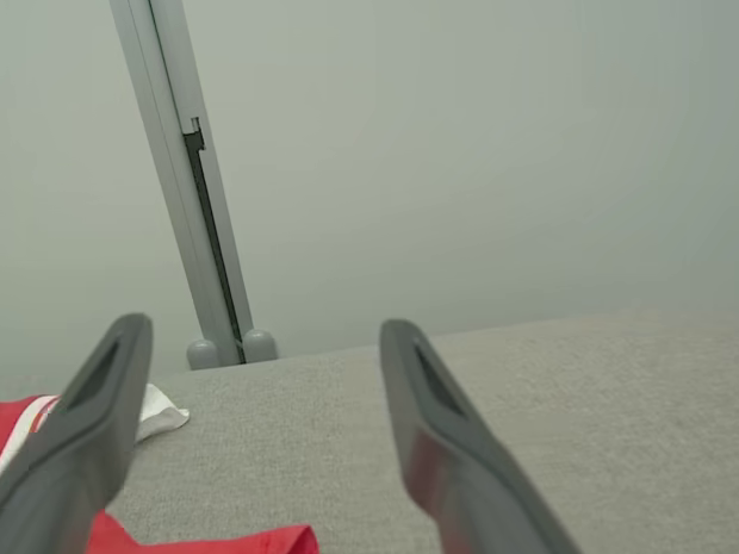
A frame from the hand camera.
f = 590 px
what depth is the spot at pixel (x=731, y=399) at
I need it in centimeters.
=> Close to 31.9 cm.
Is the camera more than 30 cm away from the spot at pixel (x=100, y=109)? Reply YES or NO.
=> YES
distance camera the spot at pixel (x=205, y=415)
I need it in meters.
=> Approximately 0.346 m.
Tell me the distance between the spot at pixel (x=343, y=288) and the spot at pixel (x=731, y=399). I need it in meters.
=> Around 0.429 m, point to point.
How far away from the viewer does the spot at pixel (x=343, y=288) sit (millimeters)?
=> Maybe 689 mm.
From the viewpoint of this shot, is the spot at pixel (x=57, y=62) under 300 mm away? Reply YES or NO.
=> NO
